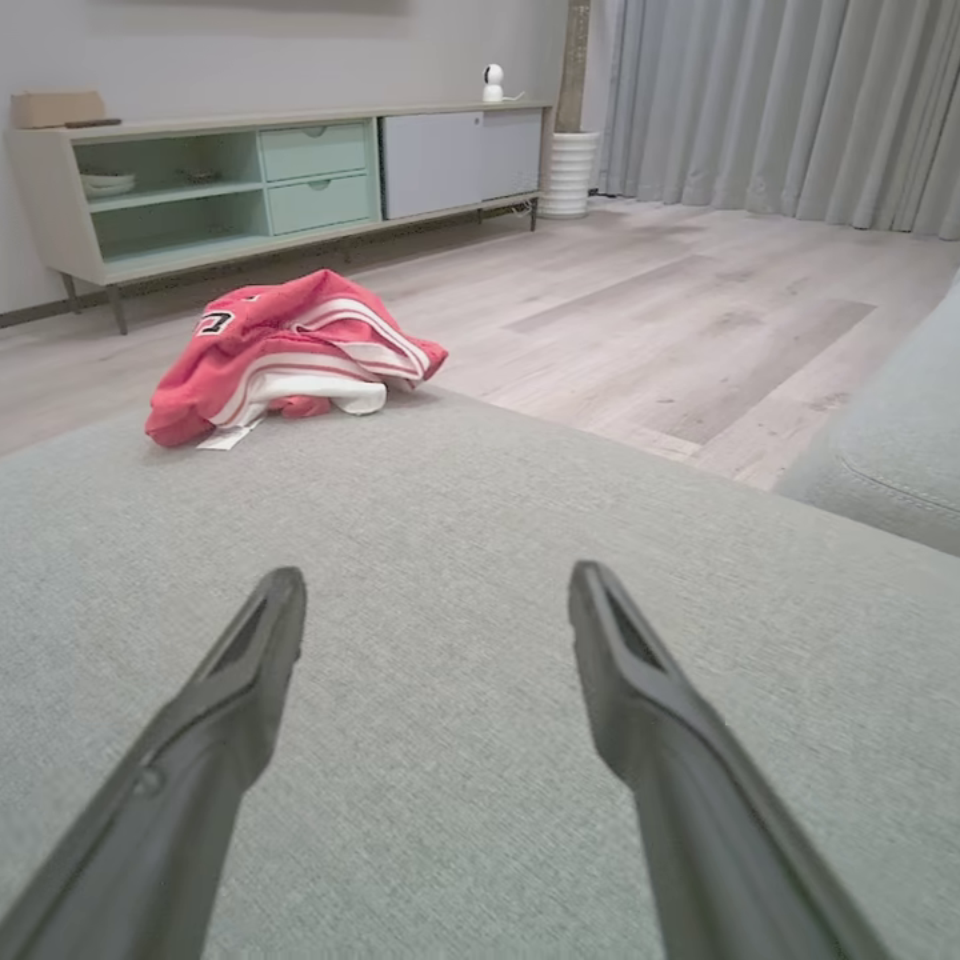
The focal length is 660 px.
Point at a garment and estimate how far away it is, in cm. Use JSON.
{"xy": [299, 351], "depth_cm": 48.5}
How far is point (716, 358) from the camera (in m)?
1.620
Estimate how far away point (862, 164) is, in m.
2.939
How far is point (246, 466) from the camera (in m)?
0.417
